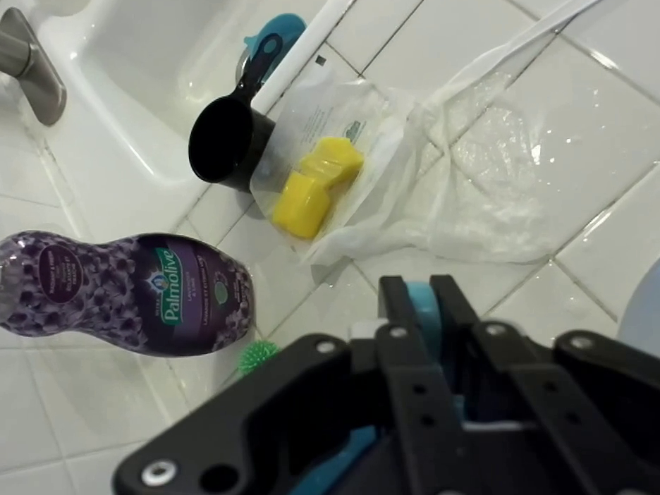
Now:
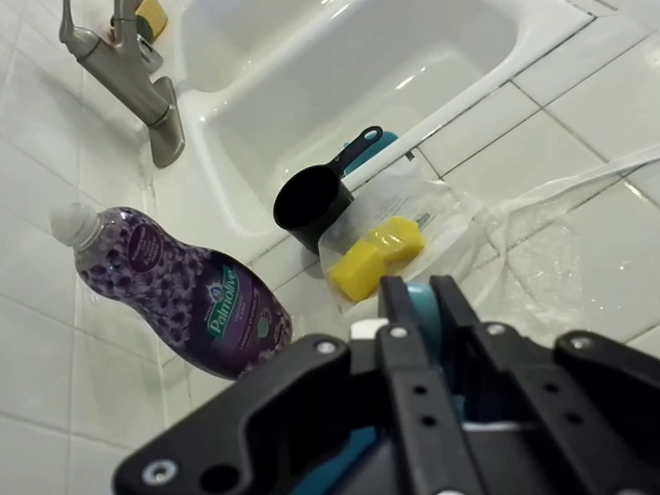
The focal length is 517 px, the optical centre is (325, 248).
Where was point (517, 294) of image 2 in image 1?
[471, 195]
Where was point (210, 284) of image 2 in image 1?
[149, 276]
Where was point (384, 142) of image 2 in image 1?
[288, 45]
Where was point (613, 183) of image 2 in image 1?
[548, 44]
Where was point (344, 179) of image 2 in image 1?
[255, 102]
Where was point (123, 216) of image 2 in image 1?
[21, 244]
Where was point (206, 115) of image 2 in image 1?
[77, 48]
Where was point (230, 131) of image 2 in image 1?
[111, 55]
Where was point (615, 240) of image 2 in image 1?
[561, 112]
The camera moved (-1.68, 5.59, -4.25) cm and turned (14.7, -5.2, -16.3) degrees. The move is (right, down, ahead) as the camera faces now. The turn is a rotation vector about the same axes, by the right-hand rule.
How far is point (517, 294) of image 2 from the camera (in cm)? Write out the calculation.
Match in image 1: (471, 195)
Lens distortion: small
With the camera's turn undone = (471, 195) rotated by (-14.7, 5.2, 16.3) degrees = (516, 380)
Disparity in y = 380 - 294 = 86 px
Pixels from centre = 380 - 248 = 132 px
Depth = (focal length × move down - pixels from centre × move ahead) / disparity = (517 × 5.59 - 132 × (-4.25)) / 86 = (2890.03 - (-561)) / 86 = 3451.03 / 86 = 40.1 cm
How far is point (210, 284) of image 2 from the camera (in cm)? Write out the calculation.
Match in image 1: (149, 276)
Lens distortion: small
With the camera's turn undone = (149, 276) rotated by (-14.7, 5.2, 16.3) degrees = (175, 364)
Disparity in y = 364 - 284 = 80 px
Pixels from centre = 364 - 248 = 116 px
Depth = (focal length × move down - pixels from centre × move ahead) / disparity = (517 × 5.59 - 116 × (-4.25)) / 80 = (2890.03 - (-493)) / 80 = 3383.03 / 80 = 42.3 cm
